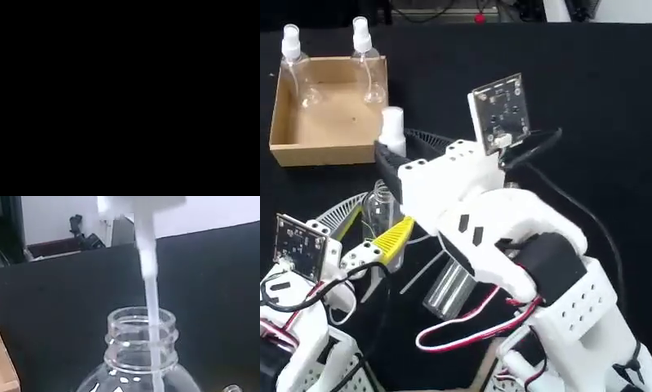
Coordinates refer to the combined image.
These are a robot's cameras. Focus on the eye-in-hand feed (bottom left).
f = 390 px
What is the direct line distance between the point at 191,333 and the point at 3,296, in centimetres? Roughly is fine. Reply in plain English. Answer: The straight-line distance between the point at 191,333 and the point at 3,296 is 24 centimetres.
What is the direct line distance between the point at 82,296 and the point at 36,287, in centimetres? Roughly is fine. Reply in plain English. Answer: The straight-line distance between the point at 82,296 and the point at 36,287 is 6 centimetres.
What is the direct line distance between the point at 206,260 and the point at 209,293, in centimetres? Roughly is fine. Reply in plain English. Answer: The straight-line distance between the point at 206,260 and the point at 209,293 is 9 centimetres.
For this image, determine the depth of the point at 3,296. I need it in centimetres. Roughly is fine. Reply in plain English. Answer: From the lens, the point at 3,296 is about 50 centimetres away.
